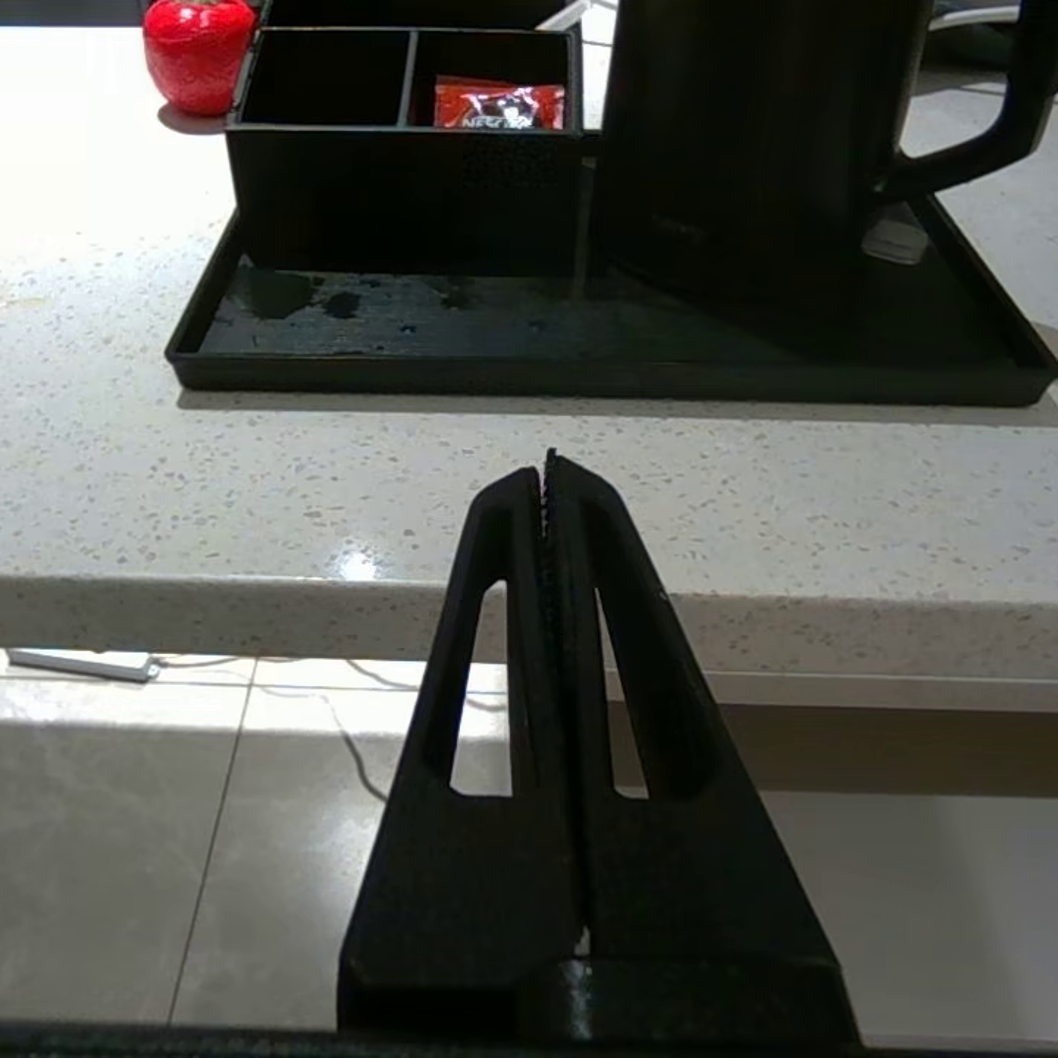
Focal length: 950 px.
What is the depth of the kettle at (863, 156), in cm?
37.5
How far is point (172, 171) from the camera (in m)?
0.524
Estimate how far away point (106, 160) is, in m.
0.536
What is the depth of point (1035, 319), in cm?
40.7
